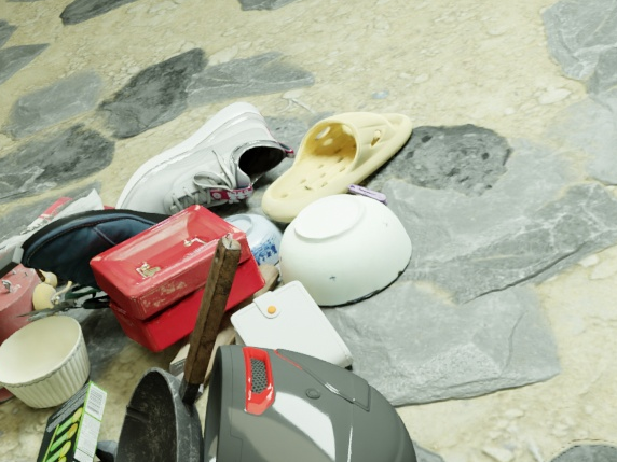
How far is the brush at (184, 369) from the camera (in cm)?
105.8
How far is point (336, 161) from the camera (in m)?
1.237
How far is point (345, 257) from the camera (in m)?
1.095
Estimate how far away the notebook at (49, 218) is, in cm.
146.0
